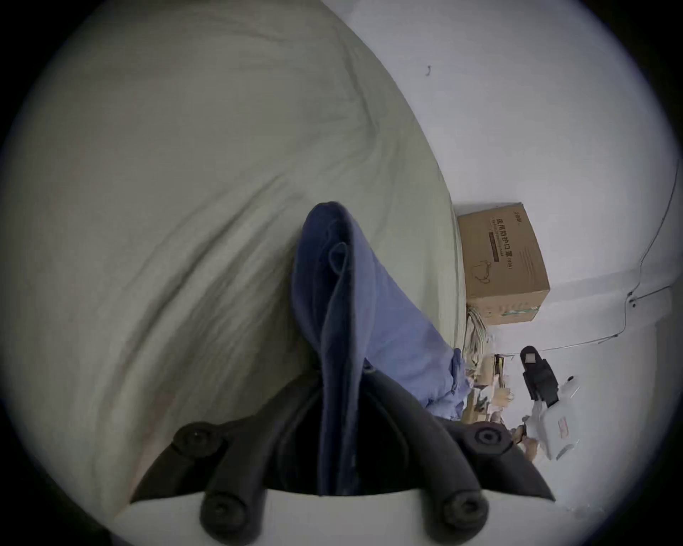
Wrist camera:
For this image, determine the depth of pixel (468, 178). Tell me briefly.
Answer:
0.916 m, roughly.
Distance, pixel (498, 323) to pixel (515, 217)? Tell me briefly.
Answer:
Roughly 0.718 m.
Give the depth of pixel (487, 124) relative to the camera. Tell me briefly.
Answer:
About 0.605 m.
